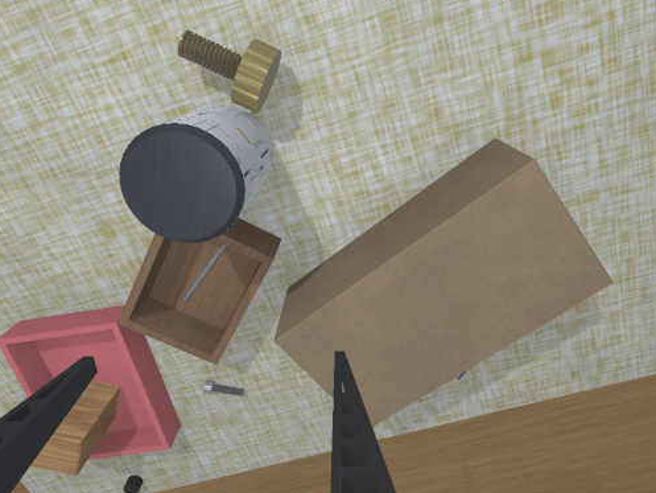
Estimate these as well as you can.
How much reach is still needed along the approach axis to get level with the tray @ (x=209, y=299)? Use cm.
approximately 24.6 centimeters
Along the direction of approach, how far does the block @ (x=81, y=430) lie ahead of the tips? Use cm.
approximately 19.0 centimeters
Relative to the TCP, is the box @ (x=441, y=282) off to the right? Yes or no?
yes
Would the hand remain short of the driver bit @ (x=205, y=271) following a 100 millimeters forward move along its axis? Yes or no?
yes
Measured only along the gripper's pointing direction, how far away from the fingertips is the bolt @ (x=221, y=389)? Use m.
approximately 0.242 meters
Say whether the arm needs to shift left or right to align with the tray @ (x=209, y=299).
left
